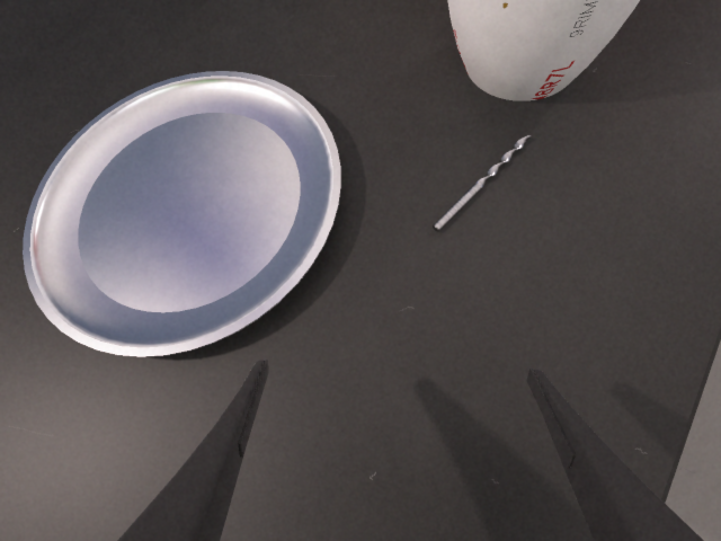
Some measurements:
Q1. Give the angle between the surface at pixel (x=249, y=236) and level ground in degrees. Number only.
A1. 0

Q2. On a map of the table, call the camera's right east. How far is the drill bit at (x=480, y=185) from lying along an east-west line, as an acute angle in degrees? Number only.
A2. 45

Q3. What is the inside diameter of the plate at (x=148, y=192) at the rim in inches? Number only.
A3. 4.9

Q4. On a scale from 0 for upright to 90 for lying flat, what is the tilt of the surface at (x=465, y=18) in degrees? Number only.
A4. 9

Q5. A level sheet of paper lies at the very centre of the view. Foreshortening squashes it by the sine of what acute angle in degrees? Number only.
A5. 66

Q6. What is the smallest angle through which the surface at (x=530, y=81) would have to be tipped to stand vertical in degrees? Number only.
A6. 16

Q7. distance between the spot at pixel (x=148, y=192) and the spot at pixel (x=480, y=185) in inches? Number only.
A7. 5.4

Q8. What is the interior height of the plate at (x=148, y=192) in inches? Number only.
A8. 0.3

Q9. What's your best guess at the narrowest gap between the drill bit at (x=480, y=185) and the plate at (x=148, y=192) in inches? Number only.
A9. 1.4

